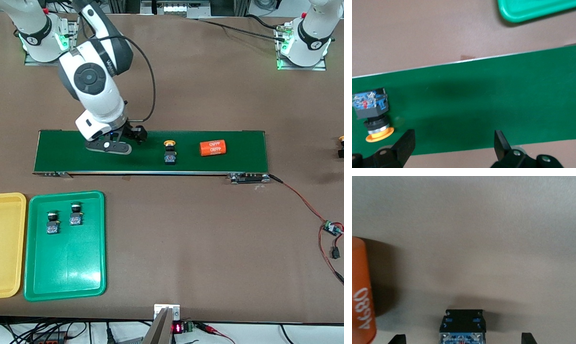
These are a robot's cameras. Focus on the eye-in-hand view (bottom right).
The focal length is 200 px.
Quick one: depth of the spot at pixel (x=357, y=235)? No need to be exact.
6 inches from the camera.
The spot at pixel (x=454, y=245) is how far from the camera? No need to be exact.
Somewhere near 6 inches.
Between the spot at pixel (x=379, y=297) and the spot at pixel (x=411, y=179), which is further from where the shot was taken?
Probably the spot at pixel (x=379, y=297).
Determine whether the spot at pixel (x=474, y=226) is positioned farther from the camera than the spot at pixel (x=459, y=307). Return a boolean.
False
